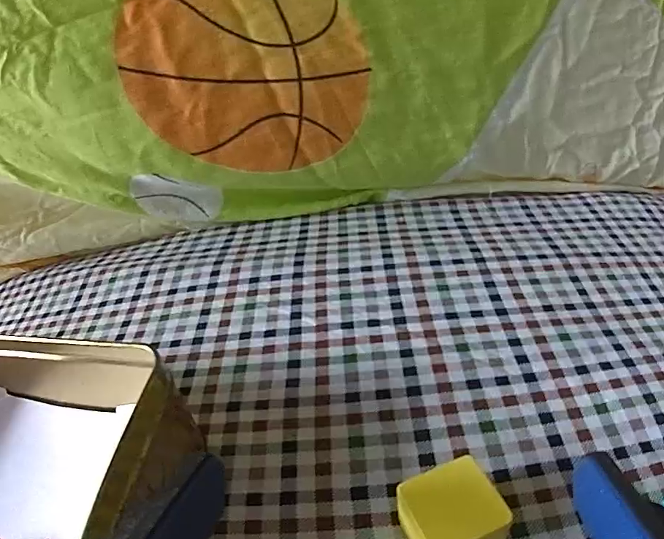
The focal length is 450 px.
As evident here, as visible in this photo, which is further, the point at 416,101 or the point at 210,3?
the point at 416,101

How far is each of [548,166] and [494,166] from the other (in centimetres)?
4.9

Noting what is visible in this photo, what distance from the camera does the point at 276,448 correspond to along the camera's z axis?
0.570ft

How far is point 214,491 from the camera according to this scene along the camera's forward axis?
0.095 m

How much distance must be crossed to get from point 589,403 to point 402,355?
0.092m

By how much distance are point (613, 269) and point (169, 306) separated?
28.3cm

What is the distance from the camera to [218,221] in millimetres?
334

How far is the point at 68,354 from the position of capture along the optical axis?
17.4cm

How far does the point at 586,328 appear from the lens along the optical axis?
0.209 m

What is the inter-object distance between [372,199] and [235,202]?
10.1 centimetres

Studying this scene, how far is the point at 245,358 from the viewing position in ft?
0.727

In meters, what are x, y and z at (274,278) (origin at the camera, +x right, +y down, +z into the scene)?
(-0.036, 0.005, 0.275)

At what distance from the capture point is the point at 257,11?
0.231m

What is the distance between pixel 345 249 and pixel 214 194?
0.340 ft

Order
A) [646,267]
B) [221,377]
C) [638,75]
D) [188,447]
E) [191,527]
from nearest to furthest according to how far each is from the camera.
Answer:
[191,527] → [188,447] → [221,377] → [646,267] → [638,75]

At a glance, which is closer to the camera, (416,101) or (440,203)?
(416,101)

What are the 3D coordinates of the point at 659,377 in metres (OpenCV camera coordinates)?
(0.159, 0.048, 0.170)

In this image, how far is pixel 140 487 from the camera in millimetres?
123

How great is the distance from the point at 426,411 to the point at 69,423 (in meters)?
0.175

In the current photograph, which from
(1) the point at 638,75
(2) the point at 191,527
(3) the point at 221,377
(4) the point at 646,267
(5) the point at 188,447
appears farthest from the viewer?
(1) the point at 638,75

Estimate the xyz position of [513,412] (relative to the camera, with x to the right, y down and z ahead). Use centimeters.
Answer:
(7.7, 6.0, 17.3)

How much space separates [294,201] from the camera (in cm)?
32.3

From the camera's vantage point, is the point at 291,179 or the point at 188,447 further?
the point at 291,179
